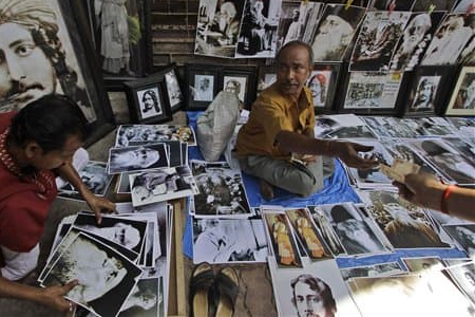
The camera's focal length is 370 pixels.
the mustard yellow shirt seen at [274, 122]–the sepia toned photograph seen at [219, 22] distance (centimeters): 83
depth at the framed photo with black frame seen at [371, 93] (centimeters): 240
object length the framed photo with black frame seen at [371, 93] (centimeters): 44
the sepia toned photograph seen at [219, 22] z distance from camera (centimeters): 211
